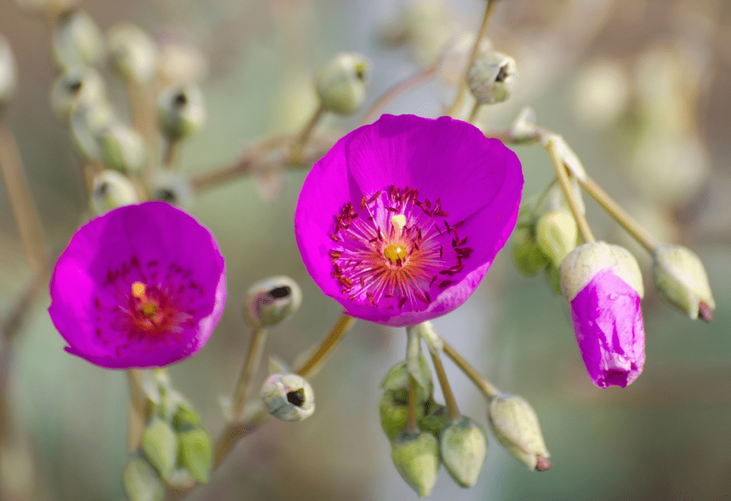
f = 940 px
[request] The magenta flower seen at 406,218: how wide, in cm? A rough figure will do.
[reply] About 5 centimetres, judging by the image.
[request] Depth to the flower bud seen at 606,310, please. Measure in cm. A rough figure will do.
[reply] Depth: 16 centimetres.
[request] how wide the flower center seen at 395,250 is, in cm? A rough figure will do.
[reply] It measures about 3 centimetres.
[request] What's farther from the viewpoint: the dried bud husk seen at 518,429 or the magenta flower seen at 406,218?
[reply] The magenta flower is deeper.
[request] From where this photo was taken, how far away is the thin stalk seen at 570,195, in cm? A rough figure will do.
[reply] Maybe 17 centimetres.
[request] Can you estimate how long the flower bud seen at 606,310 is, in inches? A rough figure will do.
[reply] 1 inch end to end.
